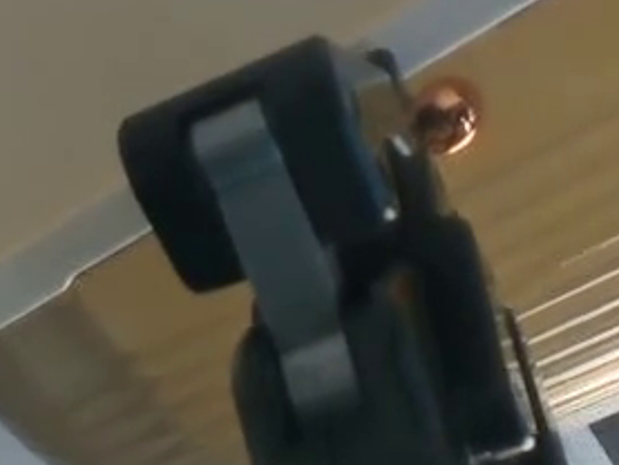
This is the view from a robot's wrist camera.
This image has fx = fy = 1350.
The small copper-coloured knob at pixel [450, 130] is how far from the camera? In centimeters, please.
26.9
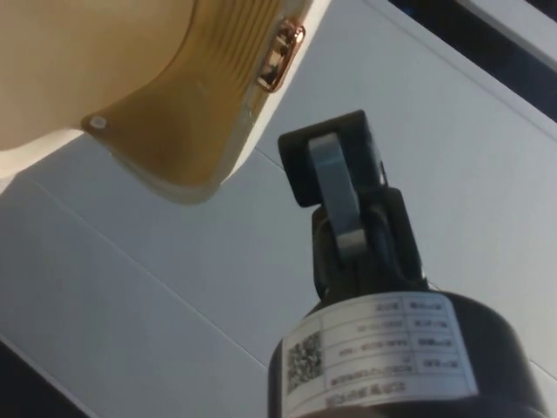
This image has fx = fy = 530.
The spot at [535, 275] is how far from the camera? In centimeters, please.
119.2
